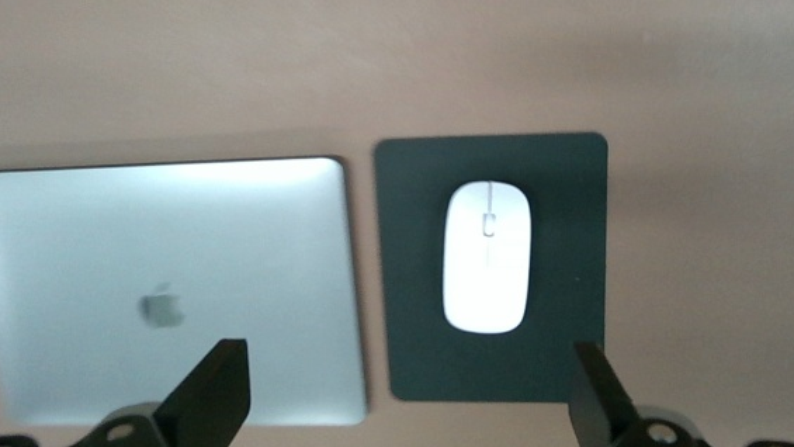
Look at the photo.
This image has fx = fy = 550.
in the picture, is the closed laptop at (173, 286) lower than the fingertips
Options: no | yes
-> no
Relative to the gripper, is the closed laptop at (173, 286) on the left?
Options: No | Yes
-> Yes
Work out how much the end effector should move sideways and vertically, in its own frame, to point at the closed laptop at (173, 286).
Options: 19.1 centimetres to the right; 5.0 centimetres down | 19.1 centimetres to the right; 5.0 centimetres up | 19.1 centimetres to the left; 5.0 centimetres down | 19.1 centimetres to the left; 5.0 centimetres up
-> 19.1 centimetres to the left; 5.0 centimetres down
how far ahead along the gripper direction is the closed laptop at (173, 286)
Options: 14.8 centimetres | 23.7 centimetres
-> 23.7 centimetres
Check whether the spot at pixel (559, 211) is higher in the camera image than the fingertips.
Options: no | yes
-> yes
